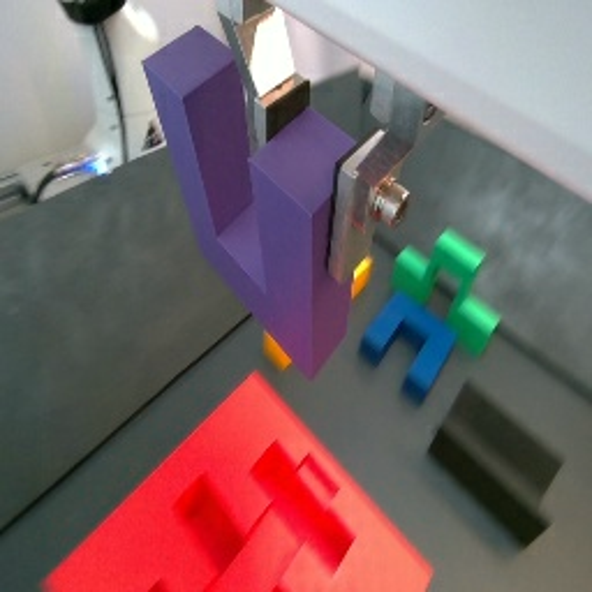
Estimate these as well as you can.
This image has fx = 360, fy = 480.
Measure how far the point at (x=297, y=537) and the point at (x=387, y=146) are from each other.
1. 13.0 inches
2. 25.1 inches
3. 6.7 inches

1

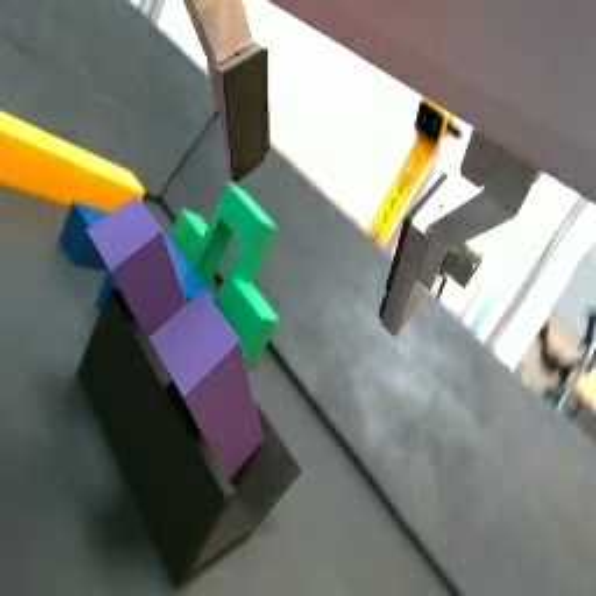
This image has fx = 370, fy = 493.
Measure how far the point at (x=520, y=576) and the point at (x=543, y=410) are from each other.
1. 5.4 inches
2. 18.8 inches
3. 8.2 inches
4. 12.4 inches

1

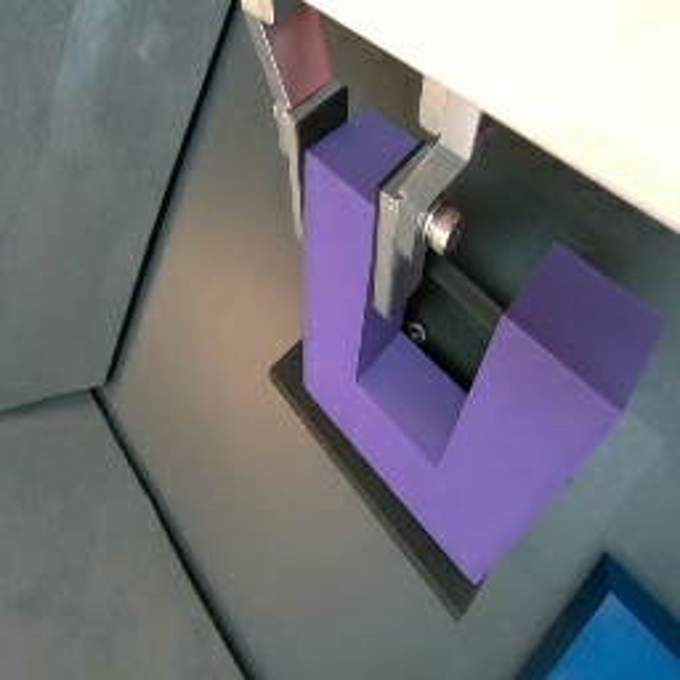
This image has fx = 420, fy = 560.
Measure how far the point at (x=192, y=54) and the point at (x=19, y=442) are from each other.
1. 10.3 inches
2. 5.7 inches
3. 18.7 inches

1

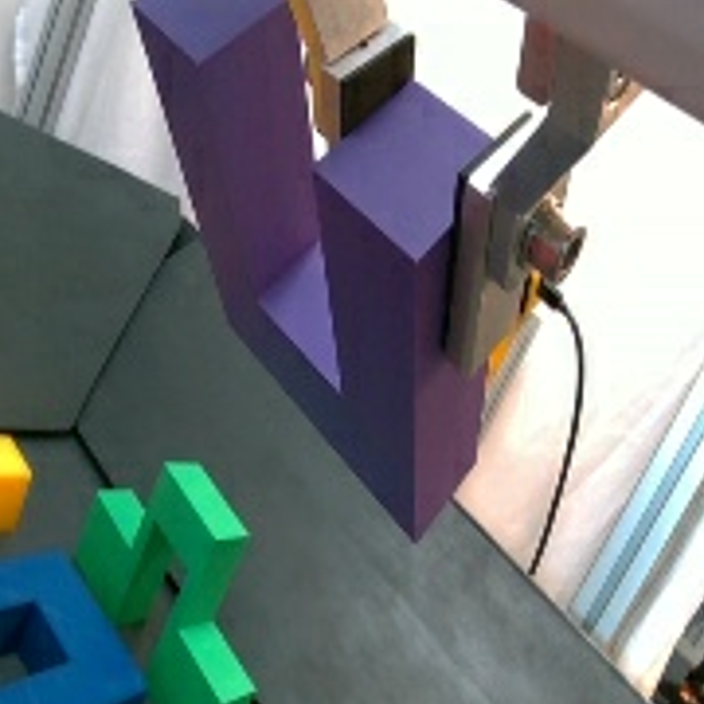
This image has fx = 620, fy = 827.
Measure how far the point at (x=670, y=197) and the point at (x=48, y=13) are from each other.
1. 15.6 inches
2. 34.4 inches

2

